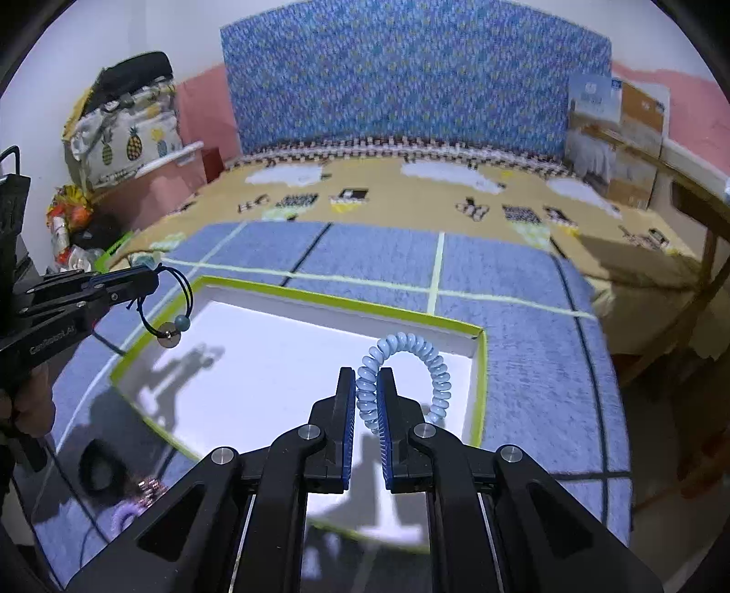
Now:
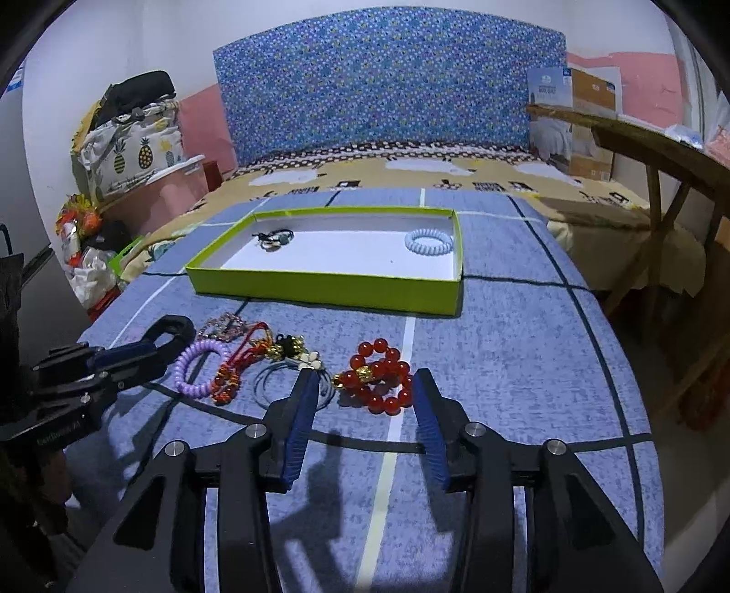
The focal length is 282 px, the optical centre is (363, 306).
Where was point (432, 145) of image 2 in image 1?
[457, 146]
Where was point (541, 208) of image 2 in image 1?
[583, 259]
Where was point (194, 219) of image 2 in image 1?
[176, 227]
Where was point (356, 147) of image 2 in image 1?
[371, 141]
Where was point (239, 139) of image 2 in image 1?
[245, 124]
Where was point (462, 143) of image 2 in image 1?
[490, 147]
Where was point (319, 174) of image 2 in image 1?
[323, 175]
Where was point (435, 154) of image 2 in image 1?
[460, 158]
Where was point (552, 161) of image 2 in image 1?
[588, 179]
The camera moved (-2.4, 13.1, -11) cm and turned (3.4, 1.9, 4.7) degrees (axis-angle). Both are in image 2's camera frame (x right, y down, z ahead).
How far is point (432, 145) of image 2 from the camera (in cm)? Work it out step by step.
In image 1: (457, 146)
Lens distortion: too large to triangulate
Depth: about 124.0 cm
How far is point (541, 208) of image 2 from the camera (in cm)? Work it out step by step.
In image 1: (583, 259)
Lens distortion: too large to triangulate
Depth: about 55.9 cm
